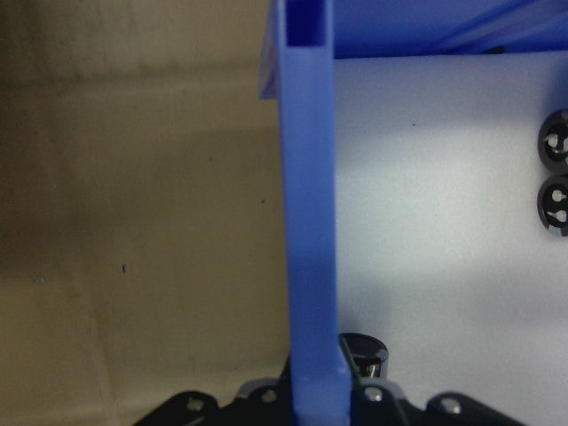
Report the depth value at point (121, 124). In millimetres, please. Estimated at 277 mm.
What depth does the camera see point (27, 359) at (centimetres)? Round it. Looks like 31 cm.
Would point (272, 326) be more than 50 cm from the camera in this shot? no
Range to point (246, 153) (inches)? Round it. The camera is 11 in from point (246, 153).
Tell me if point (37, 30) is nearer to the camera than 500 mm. yes
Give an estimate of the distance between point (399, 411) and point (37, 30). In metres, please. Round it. About 0.30 m apart.
